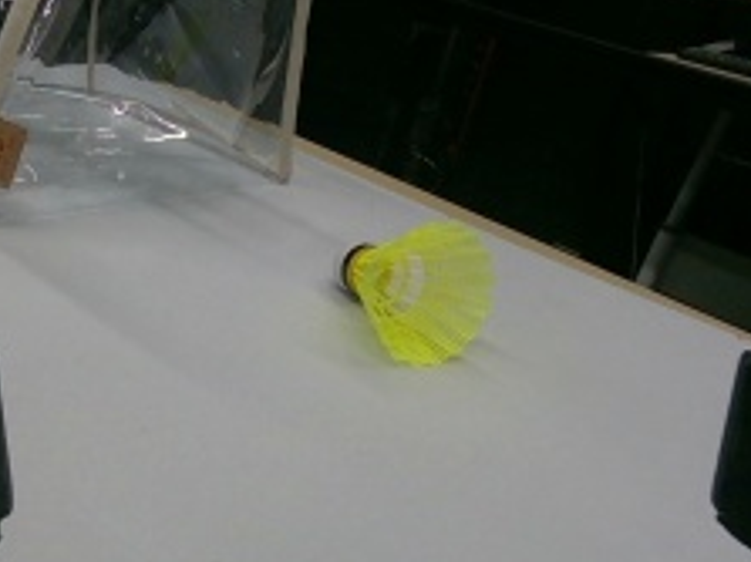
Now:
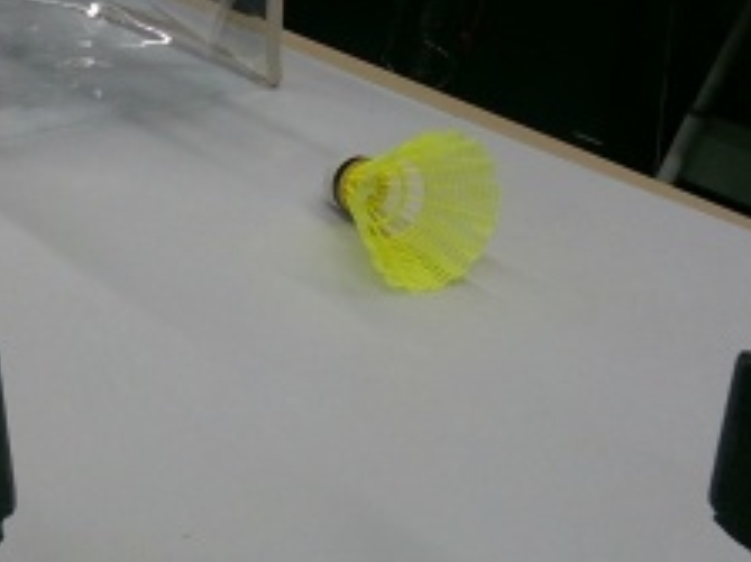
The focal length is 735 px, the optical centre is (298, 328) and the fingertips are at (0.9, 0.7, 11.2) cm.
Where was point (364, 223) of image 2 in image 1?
[370, 303]
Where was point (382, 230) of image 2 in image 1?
[386, 310]
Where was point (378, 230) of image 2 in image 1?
[383, 310]
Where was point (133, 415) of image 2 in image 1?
[159, 458]
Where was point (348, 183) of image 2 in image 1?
[356, 266]
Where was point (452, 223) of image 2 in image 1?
[450, 307]
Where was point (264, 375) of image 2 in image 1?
[281, 430]
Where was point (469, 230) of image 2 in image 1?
[466, 313]
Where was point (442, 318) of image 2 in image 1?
[442, 390]
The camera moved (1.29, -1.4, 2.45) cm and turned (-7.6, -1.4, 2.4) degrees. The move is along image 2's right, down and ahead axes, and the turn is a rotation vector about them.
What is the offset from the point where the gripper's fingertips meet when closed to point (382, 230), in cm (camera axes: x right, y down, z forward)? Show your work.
In image 1: (386, 310)
Lens distortion: small
Without the rotation = (386, 310) rotated by (7.6, 1.4, -2.4) degrees = (403, 207)
Shift in y = 207 − 230 = -23 px
Pixels from centre = 207 − 328 = -121 px
Depth = (focal length × move down − pixels from centre × move ahead) ÷ shift = (735 × (-1.4) − (-121) × 2.45) ÷ (-23) = (-1029 − (-296.45)) ÷ (-23) = -732.55 ÷ (-23) = 31.8 cm
Right of the camera = (x − centre x) × depth ÷ focal length = (382 − 298) × 31.8 ÷ 735 = 3.6 cm
Down from the camera = (y − centre y) × depth ÷ focal length = (230 − 328) × 31.8 ÷ 735 = -4.2 cm
Offset = (right, down, depth) − fingertips = (3.6, -4.2, 31.8) − (0.9, 0.7, 11.2) = (2.7, -4.9, 20.6) cm
If I closed now, would that point be between the fingertips? no
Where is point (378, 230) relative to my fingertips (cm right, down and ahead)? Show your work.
In image 1: (383, 310)
Lens distortion: small
Without the rotation = (383, 310) rotated by (7.6, 1.4, -2.4) degrees = (400, 207)
Shift in y = 207 − 230 = -23 px
Pixels from centre = 207 − 328 = -121 px
Depth = (focal length × move down − pixels from centre × move ahead) ÷ shift = (735 × (-1.4) − (-121) × 2.45) ÷ (-23) = (-1029 − (-296.45)) ÷ (-23) = -732.55 ÷ (-23) = 31.8 cm
Right of the camera = (x − centre x) × depth ÷ focal length = (378 − 298) × 31.8 ÷ 735 = 3.5 cm
Down from the camera = (y − centre y) × depth ÷ focal length = (230 − 328) × 31.8 ÷ 735 = -4.2 cm
Offset = (right, down, depth) − fingertips = (3.5, -4.2, 31.8) − (0.9, 0.7, 11.2) = (2.6, -4.9, 20.6) cm
If I closed now, would that point be between the fingertips? no
